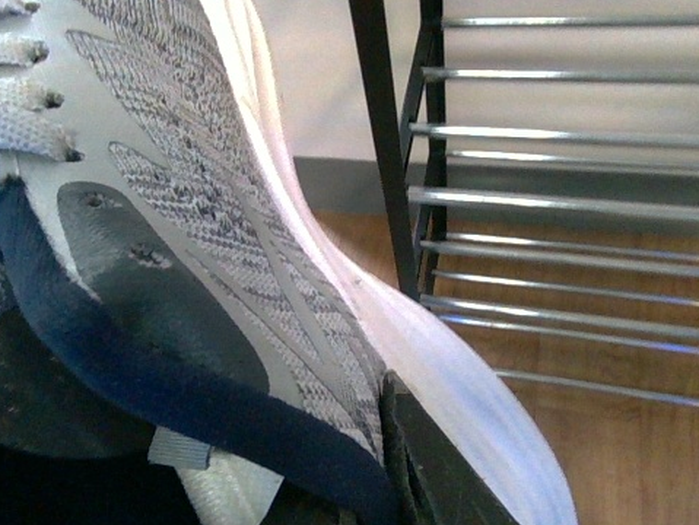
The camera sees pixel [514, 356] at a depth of 644 mm.
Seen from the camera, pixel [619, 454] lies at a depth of 590 mm.
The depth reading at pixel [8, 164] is 73 mm.
